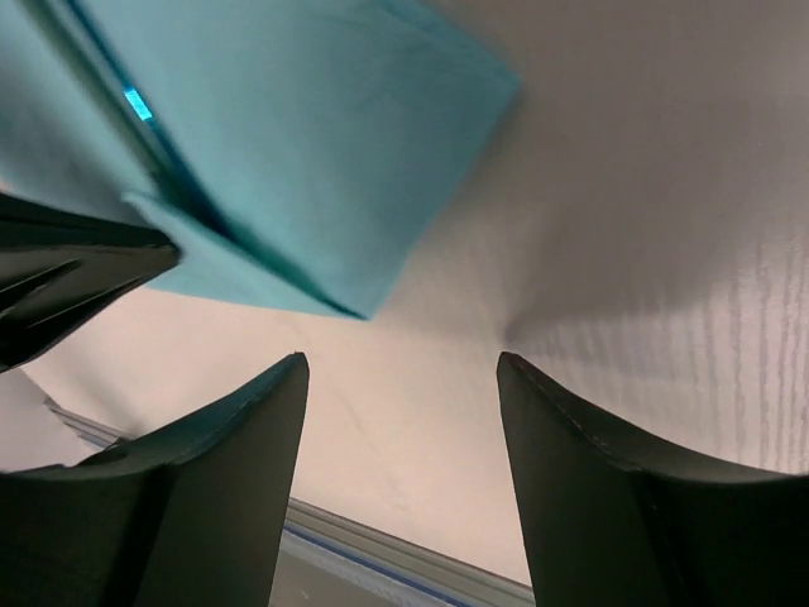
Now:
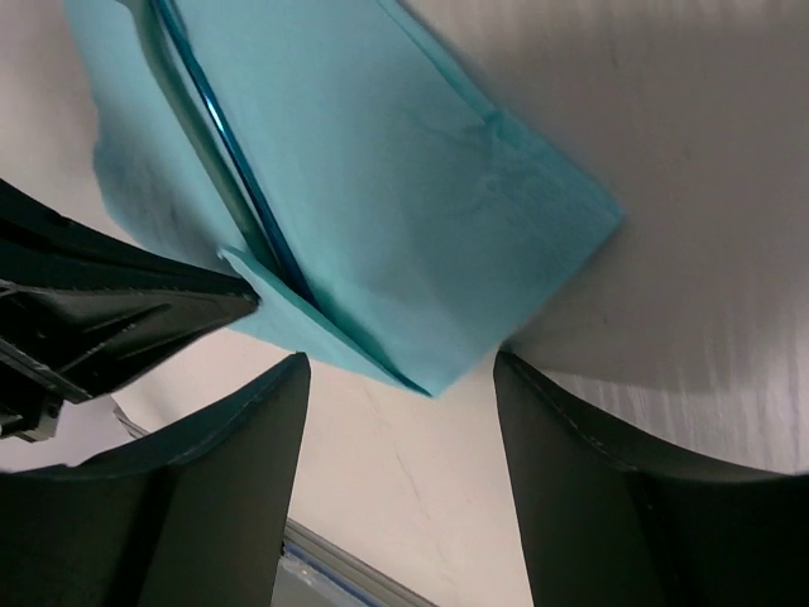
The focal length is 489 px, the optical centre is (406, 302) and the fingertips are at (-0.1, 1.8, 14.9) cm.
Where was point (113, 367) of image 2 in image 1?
[24, 335]
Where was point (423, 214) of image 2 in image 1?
[326, 113]
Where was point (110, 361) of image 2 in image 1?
[21, 328]
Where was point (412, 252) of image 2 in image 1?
[323, 160]
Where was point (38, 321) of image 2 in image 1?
out of view
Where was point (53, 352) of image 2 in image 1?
out of view
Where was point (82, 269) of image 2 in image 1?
out of view
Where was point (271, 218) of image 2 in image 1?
[176, 152]
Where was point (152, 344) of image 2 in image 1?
[67, 307]
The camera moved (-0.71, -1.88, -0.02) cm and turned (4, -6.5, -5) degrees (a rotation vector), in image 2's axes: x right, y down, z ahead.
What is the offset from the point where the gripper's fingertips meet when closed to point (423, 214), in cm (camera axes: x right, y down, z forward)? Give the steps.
Same point in image 1: (326, 113)
Lens distortion: small
Corrected for the turn = (326, 113) rotated by (-4, 6.5, 5) degrees = (398, 149)
Disparity in y = 149 − 214 = -65 px
Pixels from centre = 149 − 302 = -153 px
Depth = (focal length × move down − pixels from centre × move ahead) ÷ disparity = (489 × (-1.88) − (-153) × (-0.02)) ÷ (-65) = (-919.32 − 3.06) ÷ (-65) = -922.38 ÷ (-65) = 14.2 cm
Right of the camera = (x − centre x) × depth ÷ focal length = (423 − 406) × 14.2 ÷ 489 = 0.5 cm
Down from the camera = (y − centre y) × depth ÷ focal length = (214 − 302) × 14.2 ÷ 489 = -2.6 cm
Offset = (right, down, depth) − fingertips = (0.5, -2.6, 14.2) − (-0.1, 1.8, 14.9) = (0.6, -4.4, -0.7) cm
Is that point where the fingertips would close? no
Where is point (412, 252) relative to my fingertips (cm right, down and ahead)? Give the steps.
Same point in image 1: (323, 160)
Lens distortion: small
Corrected for the turn = (323, 160) rotated by (-4, 6.5, 5) degrees = (391, 194)
Disparity in y = 194 − 252 = -58 px
Pixels from centre = 194 − 302 = -108 px
Depth = (focal length × move down − pixels from centre × move ahead) ÷ disparity = (489 × (-1.88) − (-108) × (-0.02)) ÷ (-58) = (-919.32 − 2.16) ÷ (-58) = -921.48 ÷ (-58) = 15.9 cm
Right of the camera = (x − centre x) × depth ÷ focal length = (412 − 406) × 15.9 ÷ 489 = 0.2 cm
Down from the camera = (y − centre y) × depth ÷ focal length = (252 − 302) × 15.9 ÷ 489 = -1.6 cm
Offset = (right, down, depth) − fingertips = (0.2, -1.6, 15.9) − (-0.1, 1.8, 14.9) = (0.3, -3.4, 1.0) cm
Is that point where the fingertips would close? no
